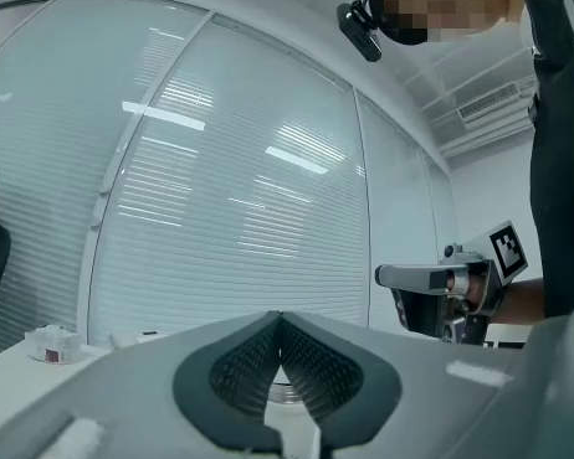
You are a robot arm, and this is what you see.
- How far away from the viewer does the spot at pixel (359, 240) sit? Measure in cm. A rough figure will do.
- 90 cm
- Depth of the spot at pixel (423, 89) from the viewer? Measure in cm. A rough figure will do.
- 191 cm
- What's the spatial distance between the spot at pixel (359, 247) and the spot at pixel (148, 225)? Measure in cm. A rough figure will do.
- 87 cm
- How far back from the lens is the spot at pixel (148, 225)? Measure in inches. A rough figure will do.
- 18 in
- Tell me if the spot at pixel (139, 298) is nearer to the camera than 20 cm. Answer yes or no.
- no
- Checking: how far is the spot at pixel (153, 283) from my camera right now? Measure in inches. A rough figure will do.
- 18 in
